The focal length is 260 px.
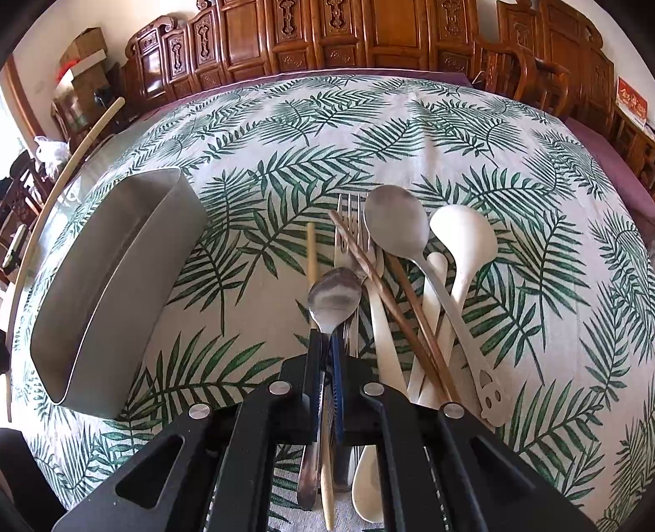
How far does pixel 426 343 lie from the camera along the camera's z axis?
124 millimetres

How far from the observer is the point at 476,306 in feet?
0.457

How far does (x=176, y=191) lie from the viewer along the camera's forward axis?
162 mm

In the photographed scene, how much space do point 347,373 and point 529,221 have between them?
20.1 centimetres

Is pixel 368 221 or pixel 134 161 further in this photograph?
pixel 134 161

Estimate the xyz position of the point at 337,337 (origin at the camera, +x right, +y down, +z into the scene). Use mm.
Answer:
(4, 32, 113)

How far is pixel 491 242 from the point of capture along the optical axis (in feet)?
0.465

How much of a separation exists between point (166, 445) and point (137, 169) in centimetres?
45.5

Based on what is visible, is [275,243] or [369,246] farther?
[275,243]

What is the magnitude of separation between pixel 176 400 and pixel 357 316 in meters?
0.128

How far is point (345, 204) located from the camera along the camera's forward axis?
19.6 cm

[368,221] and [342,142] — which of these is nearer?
[368,221]

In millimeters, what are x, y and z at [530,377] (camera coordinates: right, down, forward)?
(123, 66, 108)

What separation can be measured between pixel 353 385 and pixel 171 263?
0.535 feet

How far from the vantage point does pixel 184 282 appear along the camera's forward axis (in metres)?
0.177

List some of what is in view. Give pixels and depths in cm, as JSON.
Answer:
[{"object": "pale chopstick", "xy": [312, 256], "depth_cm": 17.5}, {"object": "large metal spoon", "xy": [396, 225], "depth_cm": 15.8}, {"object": "small metal spoon", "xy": [333, 295], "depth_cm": 14.4}, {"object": "fork", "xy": [343, 256], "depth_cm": 16.5}, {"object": "tray", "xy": [115, 277], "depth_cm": 12.0}, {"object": "white ladle", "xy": [462, 240], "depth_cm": 14.2}]

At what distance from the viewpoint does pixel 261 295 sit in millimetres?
163

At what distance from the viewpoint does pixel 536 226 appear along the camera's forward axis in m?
0.166
